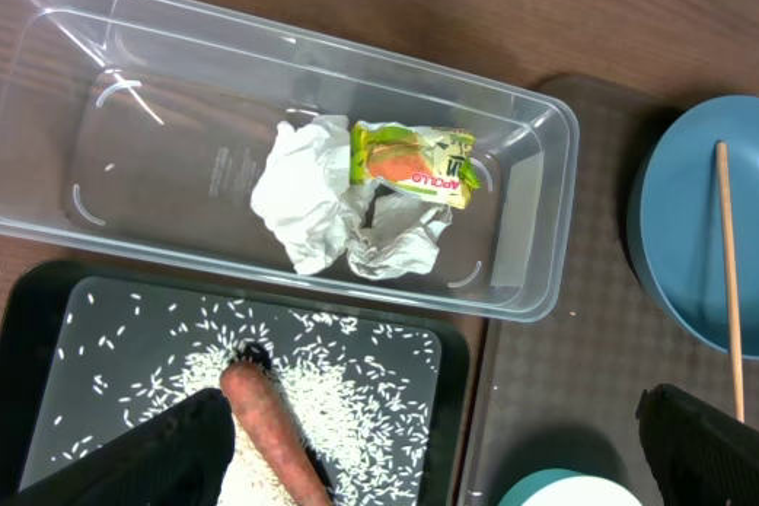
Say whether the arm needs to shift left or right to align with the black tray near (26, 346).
Left.
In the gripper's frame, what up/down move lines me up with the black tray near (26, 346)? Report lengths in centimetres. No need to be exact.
Go 11 cm down.
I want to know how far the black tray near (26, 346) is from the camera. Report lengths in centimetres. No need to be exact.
Depth: 28 cm.
